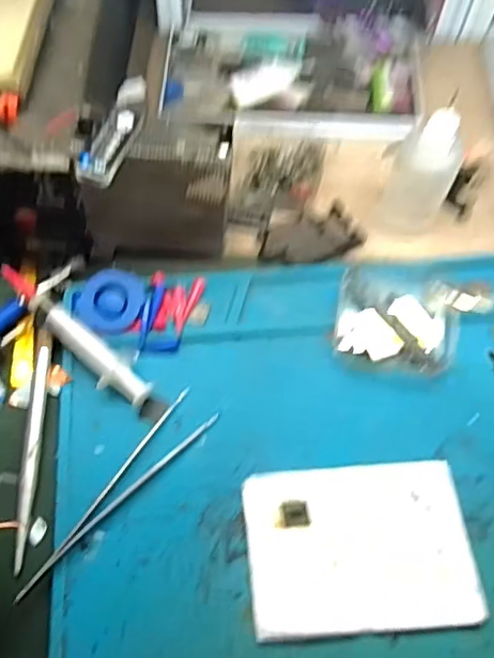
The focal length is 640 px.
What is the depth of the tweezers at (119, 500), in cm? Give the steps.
Edge pixels: (14, 598), (217, 412)
True size across the line of sight: about 13.7 cm
Apparent size = sqrt((217 - 14)^2 + (598 - 412)^2) = 275 px
Distance = focal length * true size / apparent size = 640 * 13.7 / 275 = 31.9 cm
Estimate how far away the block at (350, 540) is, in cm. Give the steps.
Edge pixels: (247, 559), (470, 541)
True size across the line of sight: about 10.6 cm
Apparent size = sqrt((470 - 247)^2 + (559 - 541)^2) = 224 px
Distance = focal length * true size / apparent size = 640 * 10.6 / 224 = 30.3 cm
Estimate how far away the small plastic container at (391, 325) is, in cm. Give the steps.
Edge pixels: (338, 310), (450, 329)
True size across the line of sight: about 6.3 cm
Apparent size = sqrt((450 - 338)^2 + (329 - 310)^2) = 114 px
Distance = focal length * true size / apparent size = 640 * 6.3 / 114 = 35.4 cm
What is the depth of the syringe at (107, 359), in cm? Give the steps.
Edge pixels: (34, 298), (158, 418)
True size across the line of sight: about 9.4 cm
Apparent size = sqrt((158 - 34)^2 + (418 - 298)^2) = 173 px
Distance = focal length * true size / apparent size = 640 * 9.4 / 173 = 34.8 cm
